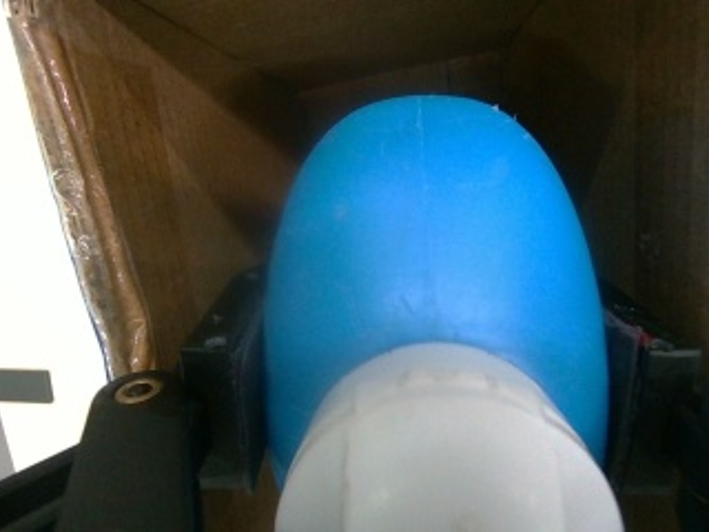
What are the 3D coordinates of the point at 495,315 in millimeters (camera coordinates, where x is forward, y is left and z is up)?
(72, -21, -8)

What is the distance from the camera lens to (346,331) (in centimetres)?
7.4

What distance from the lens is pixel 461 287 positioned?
0.072 metres

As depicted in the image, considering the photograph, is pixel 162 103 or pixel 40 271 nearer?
pixel 162 103

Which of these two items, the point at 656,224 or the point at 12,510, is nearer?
the point at 12,510

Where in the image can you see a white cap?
(446, 442)

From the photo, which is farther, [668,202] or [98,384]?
[98,384]

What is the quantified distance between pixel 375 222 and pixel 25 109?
263 millimetres

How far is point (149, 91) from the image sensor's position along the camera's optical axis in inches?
4.22

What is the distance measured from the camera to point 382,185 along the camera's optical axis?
0.251 ft

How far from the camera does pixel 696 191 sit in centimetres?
9.0

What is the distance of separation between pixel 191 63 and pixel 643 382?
4.95 inches

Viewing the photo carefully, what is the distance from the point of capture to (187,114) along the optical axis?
0.123 m

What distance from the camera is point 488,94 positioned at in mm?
222

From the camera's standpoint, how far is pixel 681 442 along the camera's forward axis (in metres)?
0.071

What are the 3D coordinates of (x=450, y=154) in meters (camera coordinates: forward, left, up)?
(0.077, -0.016, 0.018)

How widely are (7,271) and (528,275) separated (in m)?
0.307

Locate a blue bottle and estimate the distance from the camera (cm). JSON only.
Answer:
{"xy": [435, 267], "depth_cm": 7.2}

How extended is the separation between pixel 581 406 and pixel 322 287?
4.5cm
